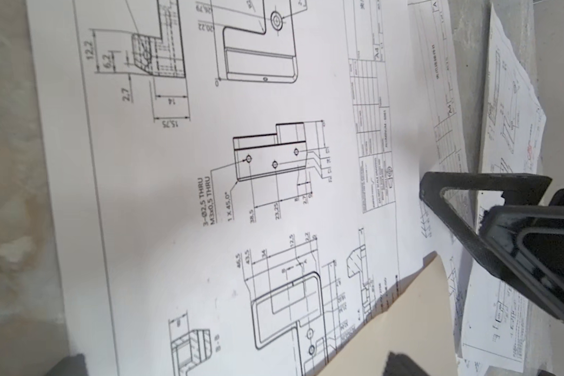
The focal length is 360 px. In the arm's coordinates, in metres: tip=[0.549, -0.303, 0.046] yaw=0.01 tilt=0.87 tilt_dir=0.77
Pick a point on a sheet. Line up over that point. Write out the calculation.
Sheet: pixel (230, 83)
Spot straight below the gripper: (170, 338)
Error right in the image ~ 0.023 m
Error up in the image ~ 0.084 m
Image right, in the arm's axes = (cos(yaw), sin(yaw)) = (cos(0.01), sin(0.01)) = (1.000, 0.010)
Image up, in the arm's axes = (-sin(yaw), cos(yaw)) = (-0.010, 1.000)
Move = error right * image right + error up * image up = 0.023 * (1.000, 0.010) + 0.084 * (-0.010, 1.000) = (0.022, 0.084) m
Target = tip + move = (0.549, -0.303) + (0.022, 0.084) = (0.571, -0.219) m
Length of the move = sqrt(0.022**2 + 0.084**2) = 0.087 m
Lined up to begin with (within 0.02 m)? 0.087 >= 0.02, so no
